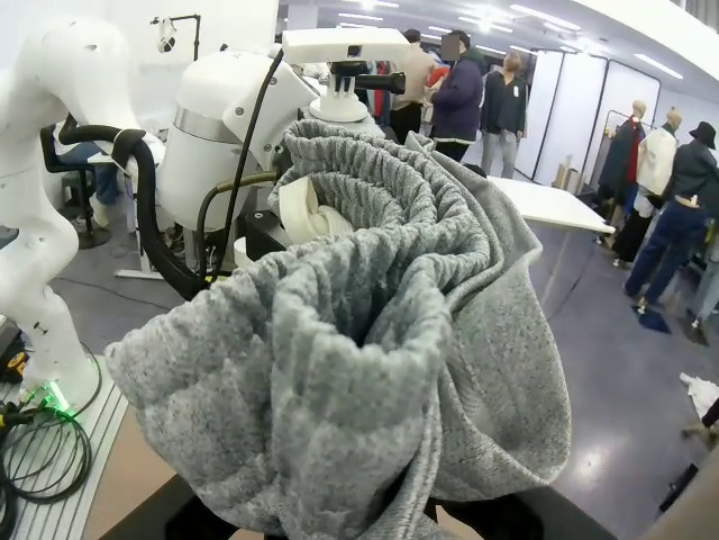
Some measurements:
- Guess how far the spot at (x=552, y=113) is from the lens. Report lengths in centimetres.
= 484.1
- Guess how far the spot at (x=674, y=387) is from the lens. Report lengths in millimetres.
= 1984
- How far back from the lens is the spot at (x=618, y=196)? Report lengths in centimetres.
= 333.0
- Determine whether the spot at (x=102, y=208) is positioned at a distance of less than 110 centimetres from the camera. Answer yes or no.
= no
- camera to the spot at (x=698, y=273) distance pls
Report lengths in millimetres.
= 3453
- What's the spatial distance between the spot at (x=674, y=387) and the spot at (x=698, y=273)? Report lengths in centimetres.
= 244.6
